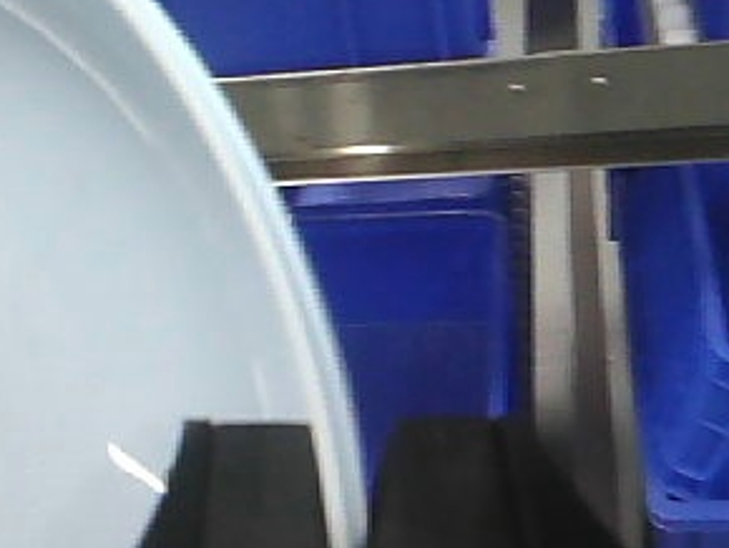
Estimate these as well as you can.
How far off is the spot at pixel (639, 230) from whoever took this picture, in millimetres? Roughly 1247 millimetres.
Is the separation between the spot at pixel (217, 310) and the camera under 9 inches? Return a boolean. true
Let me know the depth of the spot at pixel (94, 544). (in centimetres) Around 15.7 centimetres.
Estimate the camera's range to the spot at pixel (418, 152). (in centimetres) It's about 91.7 centimetres away.
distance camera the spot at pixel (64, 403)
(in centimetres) Roughly 15.8 centimetres from the viewpoint.
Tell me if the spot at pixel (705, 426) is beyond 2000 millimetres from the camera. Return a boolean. false
